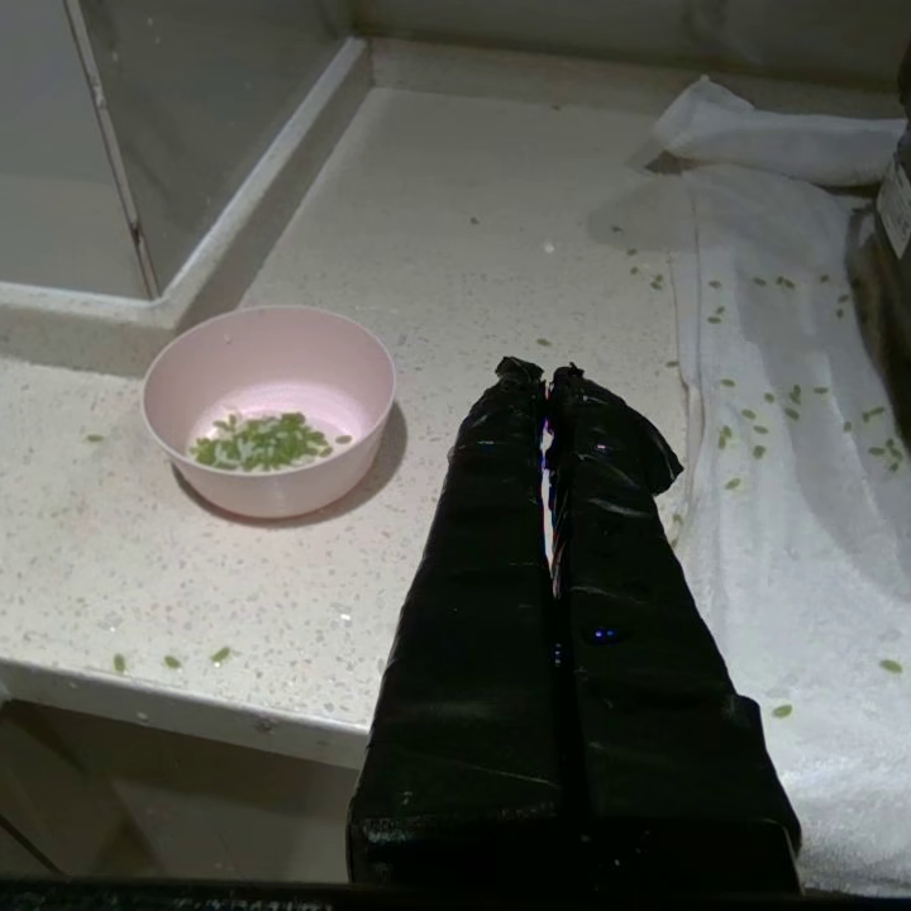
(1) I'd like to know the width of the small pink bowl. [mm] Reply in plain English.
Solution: Something like 118 mm.
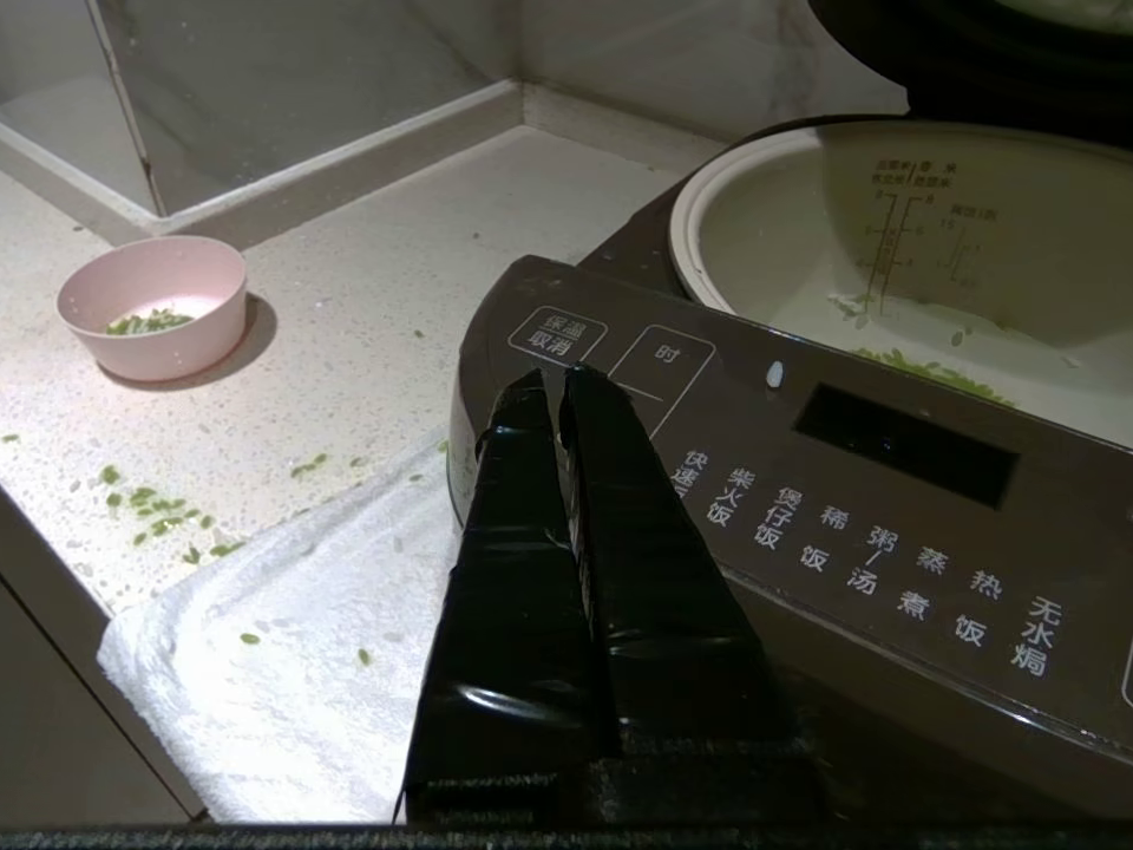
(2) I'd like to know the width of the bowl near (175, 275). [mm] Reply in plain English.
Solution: Something like 122 mm.
